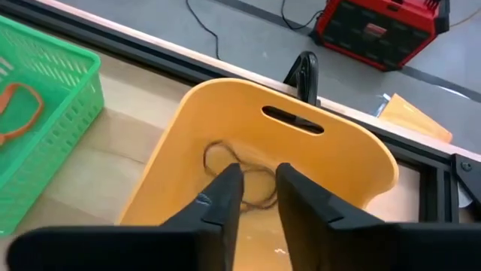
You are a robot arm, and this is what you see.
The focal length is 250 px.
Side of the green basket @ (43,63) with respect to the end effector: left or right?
Left
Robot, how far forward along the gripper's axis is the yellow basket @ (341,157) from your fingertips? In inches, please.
About 2.5 inches
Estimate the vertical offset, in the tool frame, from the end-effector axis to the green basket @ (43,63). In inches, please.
1.5 inches up
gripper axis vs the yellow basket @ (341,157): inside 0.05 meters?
No
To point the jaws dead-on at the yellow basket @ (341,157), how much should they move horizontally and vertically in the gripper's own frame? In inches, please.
2.5 inches right, then 0.9 inches down
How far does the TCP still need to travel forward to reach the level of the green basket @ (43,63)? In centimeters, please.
About 12.1 centimeters
